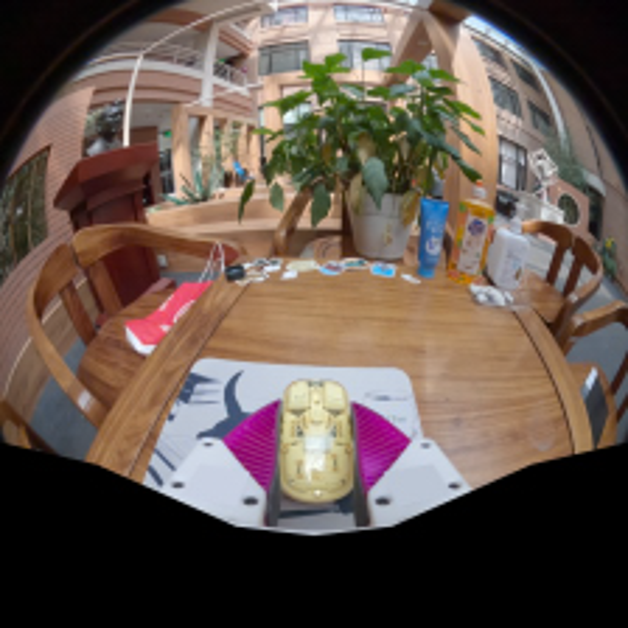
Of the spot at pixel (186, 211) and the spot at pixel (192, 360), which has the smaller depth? That would be the spot at pixel (192, 360).
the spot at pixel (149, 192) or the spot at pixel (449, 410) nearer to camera The spot at pixel (449, 410) sits closer.
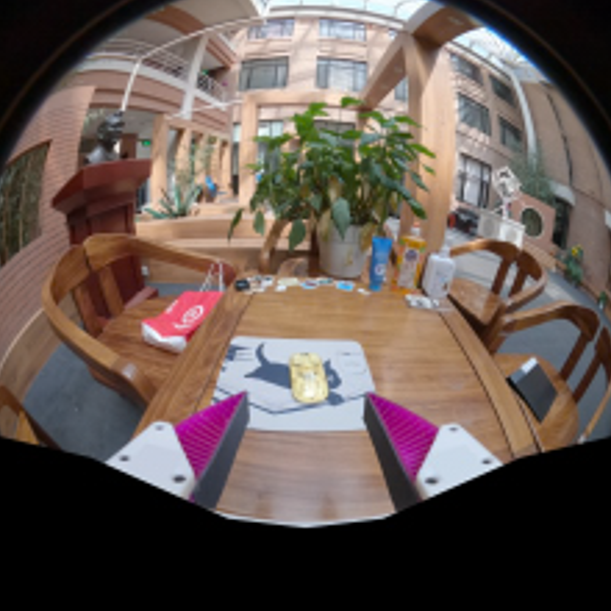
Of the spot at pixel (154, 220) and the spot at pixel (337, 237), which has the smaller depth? That would be the spot at pixel (337, 237).
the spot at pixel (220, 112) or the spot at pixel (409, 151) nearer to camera The spot at pixel (409, 151) sits closer.
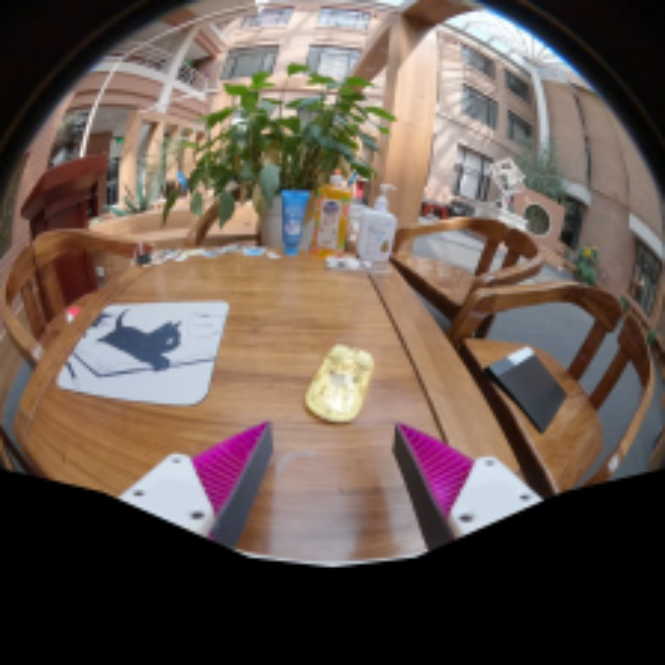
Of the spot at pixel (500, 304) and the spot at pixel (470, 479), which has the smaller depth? That would be the spot at pixel (470, 479).
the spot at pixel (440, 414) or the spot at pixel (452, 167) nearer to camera The spot at pixel (440, 414) sits closer.
